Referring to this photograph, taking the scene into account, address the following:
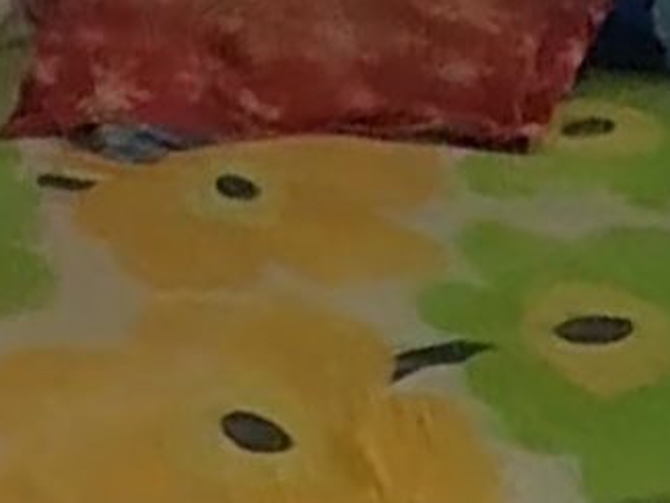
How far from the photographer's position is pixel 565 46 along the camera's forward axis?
1464 mm

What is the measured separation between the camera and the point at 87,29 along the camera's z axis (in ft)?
4.903

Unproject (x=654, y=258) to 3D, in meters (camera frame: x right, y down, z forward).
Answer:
(0.240, 0.005, 1.207)

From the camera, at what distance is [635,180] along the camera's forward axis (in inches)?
52.37

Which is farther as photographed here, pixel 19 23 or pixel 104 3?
pixel 19 23

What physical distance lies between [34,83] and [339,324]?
520 millimetres

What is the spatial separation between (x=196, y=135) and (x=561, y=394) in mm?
502

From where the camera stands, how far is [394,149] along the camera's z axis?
1383mm

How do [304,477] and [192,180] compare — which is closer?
[304,477]

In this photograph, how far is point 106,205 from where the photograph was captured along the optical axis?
136.6cm

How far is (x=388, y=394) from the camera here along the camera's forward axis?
1090 mm

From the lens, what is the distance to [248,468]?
3.318ft

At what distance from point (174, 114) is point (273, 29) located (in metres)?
0.120

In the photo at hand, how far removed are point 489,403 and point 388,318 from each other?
108 millimetres

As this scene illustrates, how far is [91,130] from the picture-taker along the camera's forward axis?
57.17 inches

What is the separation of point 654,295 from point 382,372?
0.684ft

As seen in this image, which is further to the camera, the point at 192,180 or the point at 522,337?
the point at 192,180

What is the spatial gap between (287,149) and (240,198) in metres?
0.060

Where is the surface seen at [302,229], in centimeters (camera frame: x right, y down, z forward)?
(-2.9, -1.9, 136.7)

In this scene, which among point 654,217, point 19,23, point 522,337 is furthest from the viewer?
point 19,23

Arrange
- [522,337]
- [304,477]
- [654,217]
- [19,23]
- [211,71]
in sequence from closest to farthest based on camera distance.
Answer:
[304,477] → [522,337] → [654,217] → [211,71] → [19,23]

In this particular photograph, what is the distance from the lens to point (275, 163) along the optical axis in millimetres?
1382

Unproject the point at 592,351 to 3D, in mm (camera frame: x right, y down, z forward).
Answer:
(179, 69, 1115)
